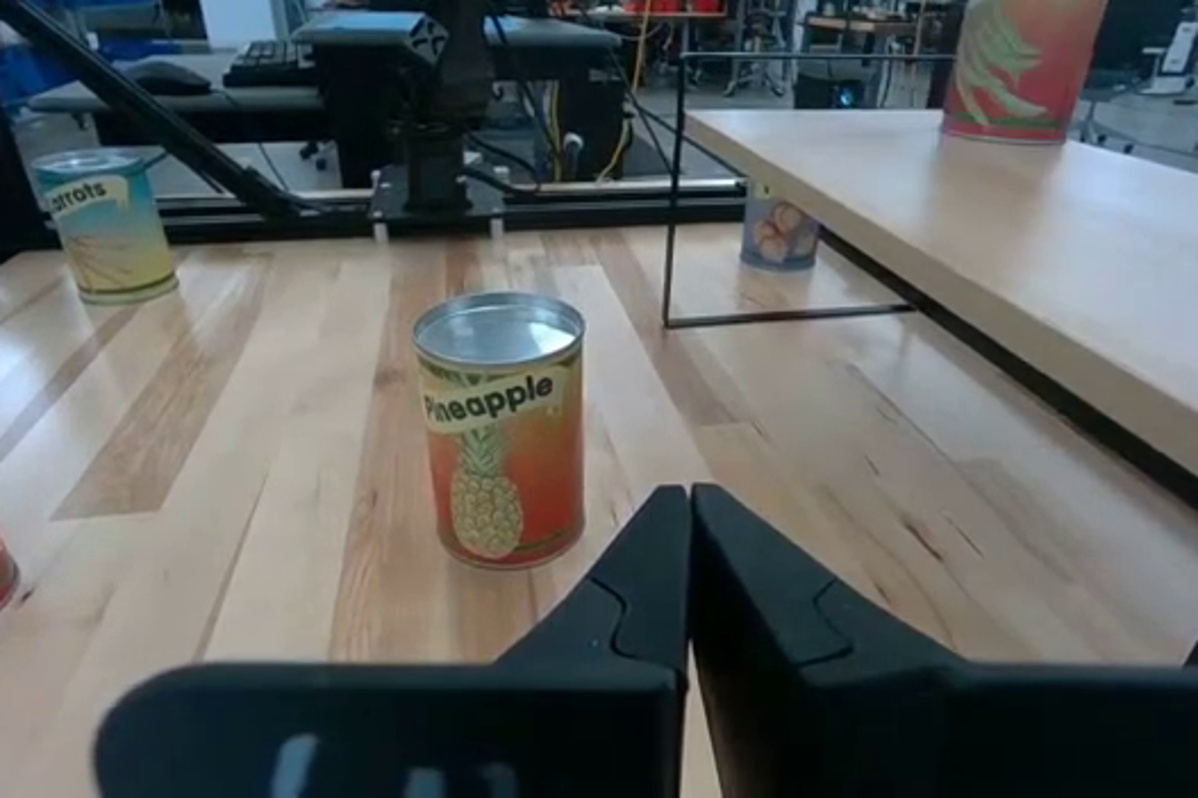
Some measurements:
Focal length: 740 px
> distance from camera to the bluish-yellow can at [94, 180]? A rough figure will do.
The camera is separated from the bluish-yellow can at [94, 180] by 52 cm.
> Next: overall length of the bluish-yellow can at [94, 180]. A rough figure will do.
The object referred to as the bluish-yellow can at [94, 180] is roughly 11 cm long.
